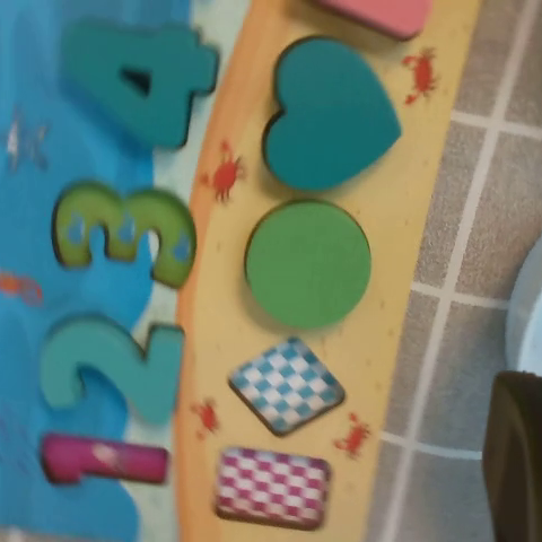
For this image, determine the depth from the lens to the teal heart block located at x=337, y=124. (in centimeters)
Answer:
Approx. 17.0 cm
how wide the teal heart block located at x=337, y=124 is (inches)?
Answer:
Approx. 1.3 in
